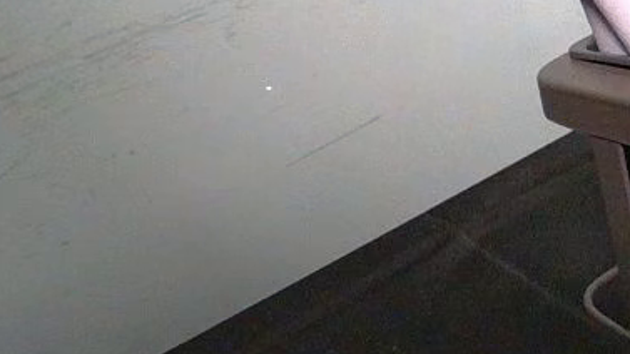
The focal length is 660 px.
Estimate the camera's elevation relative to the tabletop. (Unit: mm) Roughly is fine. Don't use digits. three hundred forty-five millimetres
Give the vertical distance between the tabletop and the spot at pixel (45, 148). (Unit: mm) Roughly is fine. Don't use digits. one hundred eleven millimetres
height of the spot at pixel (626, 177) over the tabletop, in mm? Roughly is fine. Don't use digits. one hundred ninety millimetres
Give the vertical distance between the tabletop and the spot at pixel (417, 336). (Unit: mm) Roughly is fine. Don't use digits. zero millimetres
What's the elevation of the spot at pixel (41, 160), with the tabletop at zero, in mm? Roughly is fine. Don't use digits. one hundred one millimetres
